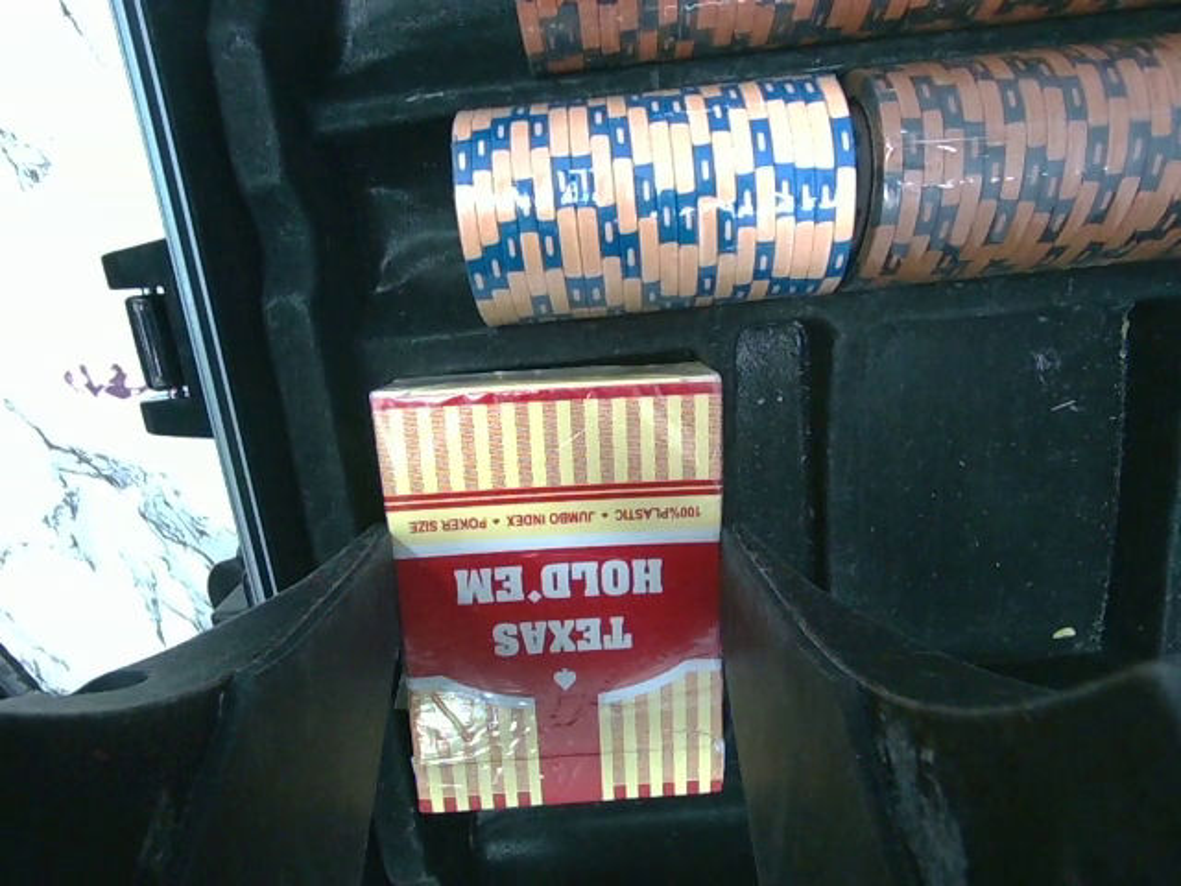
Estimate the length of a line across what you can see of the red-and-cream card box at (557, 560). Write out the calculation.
Real span ≈ 9.0 cm
Opposite edges: (544, 372), (575, 801)
Span in pixels = √((575 − 544)² + (801 − 372)²) = 430 px
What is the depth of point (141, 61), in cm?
11.2
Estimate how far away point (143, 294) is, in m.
0.13
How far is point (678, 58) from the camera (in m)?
0.13
